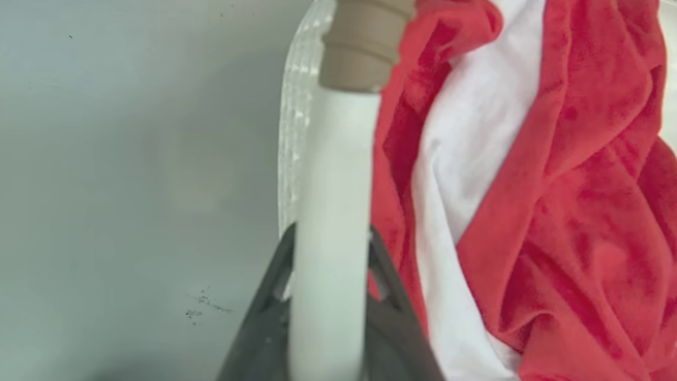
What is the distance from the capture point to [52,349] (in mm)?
378

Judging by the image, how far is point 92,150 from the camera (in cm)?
36.5

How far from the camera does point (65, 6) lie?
0.339 metres

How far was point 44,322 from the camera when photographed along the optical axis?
1.222ft

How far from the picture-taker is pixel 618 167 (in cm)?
14.7

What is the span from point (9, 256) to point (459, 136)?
0.358 meters

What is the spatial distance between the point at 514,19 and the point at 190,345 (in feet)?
1.260

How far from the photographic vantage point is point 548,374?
0.134 metres

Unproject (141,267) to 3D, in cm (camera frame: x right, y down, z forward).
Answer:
(-15.7, 6.2, 39.8)

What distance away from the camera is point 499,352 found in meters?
0.134

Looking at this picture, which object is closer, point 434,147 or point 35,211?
point 434,147

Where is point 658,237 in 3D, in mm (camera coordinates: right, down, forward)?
(92, 14, 146)

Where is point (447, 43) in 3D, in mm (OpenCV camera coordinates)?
(24, -33, 116)

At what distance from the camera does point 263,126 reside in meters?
0.404

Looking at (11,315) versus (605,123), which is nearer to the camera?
(605,123)

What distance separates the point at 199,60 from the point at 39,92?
0.364ft

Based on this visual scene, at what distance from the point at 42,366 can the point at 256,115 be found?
256 mm

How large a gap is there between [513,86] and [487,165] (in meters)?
0.021

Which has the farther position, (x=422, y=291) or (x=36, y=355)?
(x=36, y=355)

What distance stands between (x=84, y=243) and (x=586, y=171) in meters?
0.349

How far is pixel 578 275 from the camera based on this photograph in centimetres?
13.5
